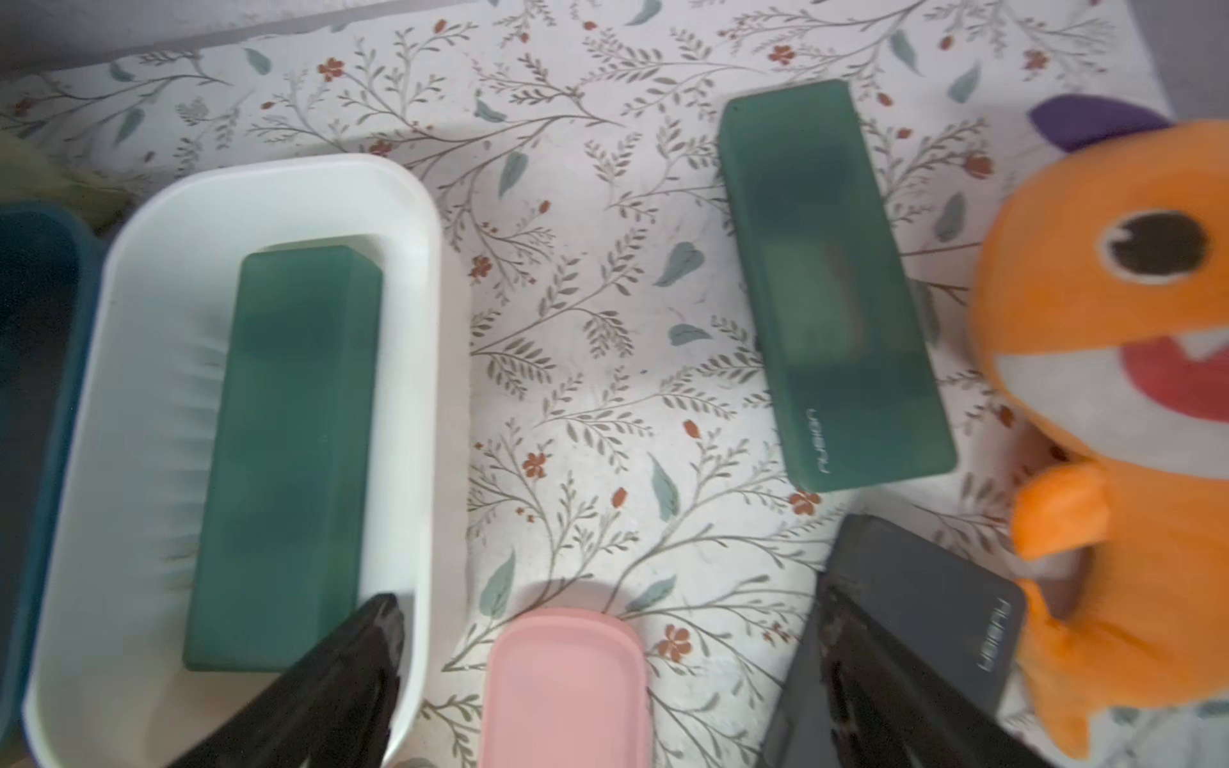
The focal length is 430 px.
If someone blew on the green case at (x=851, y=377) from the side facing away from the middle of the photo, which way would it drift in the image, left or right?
left
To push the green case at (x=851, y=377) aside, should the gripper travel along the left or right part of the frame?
right
